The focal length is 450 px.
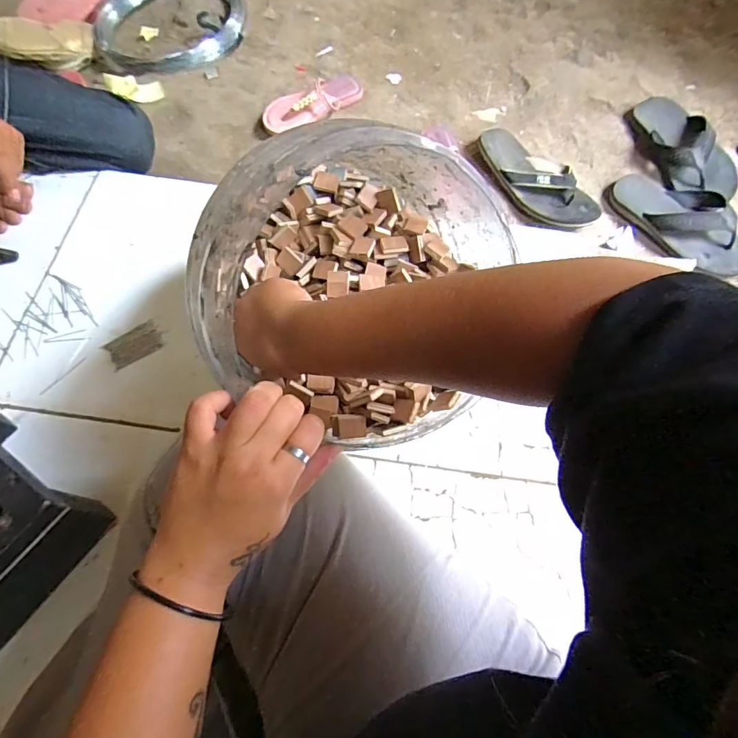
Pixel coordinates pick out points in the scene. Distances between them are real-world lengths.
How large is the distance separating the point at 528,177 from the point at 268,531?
0.779 meters

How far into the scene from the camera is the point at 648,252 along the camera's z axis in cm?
80.0

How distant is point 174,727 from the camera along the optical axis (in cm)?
22.4

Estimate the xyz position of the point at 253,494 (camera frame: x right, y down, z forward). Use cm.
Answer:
(-6.5, 7.1, 25.2)

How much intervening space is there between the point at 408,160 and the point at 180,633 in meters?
0.374

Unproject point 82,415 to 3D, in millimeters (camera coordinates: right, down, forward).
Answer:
(-357, 58, 557)

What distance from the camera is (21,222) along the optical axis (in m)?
0.668

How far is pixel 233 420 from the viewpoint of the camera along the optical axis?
10.00 inches

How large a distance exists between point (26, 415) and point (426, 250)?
51.9 cm

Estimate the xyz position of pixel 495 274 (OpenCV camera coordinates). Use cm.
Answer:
(6.4, -4.8, 22.8)

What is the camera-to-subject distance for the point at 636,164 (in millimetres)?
852

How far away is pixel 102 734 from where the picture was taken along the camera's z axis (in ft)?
0.690

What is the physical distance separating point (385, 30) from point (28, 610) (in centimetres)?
123.3

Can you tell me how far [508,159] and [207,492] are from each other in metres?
0.834

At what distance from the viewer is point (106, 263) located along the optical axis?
64.8 cm

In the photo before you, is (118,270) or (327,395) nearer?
(327,395)

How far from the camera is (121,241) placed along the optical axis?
0.674m

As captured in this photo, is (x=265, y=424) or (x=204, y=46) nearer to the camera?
(x=265, y=424)

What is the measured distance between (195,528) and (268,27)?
115.4 centimetres

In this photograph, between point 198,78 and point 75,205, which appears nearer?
point 75,205

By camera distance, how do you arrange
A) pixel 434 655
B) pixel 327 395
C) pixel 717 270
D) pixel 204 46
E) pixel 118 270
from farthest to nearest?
pixel 204 46 → pixel 717 270 → pixel 118 270 → pixel 327 395 → pixel 434 655

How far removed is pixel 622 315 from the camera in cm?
18.3

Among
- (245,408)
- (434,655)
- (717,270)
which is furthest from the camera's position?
(717,270)
